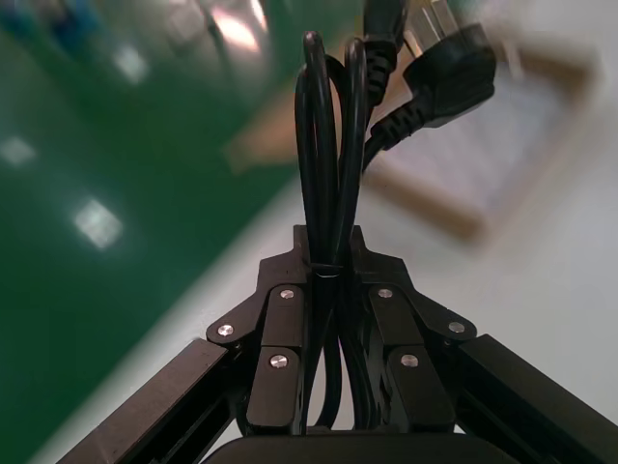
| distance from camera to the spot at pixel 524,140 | 475 mm |
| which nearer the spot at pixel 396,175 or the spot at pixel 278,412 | The spot at pixel 278,412 |
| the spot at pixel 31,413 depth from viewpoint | 559 mm |
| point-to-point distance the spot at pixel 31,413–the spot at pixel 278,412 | 644 mm |
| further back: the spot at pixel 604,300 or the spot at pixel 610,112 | The spot at pixel 610,112 |
